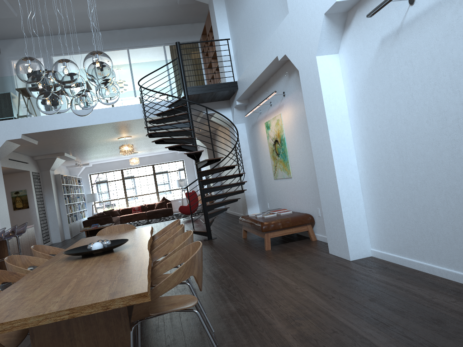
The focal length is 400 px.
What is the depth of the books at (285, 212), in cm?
720.3
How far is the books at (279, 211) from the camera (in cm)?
752.7
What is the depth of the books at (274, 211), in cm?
784.4
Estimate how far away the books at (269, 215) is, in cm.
717.3
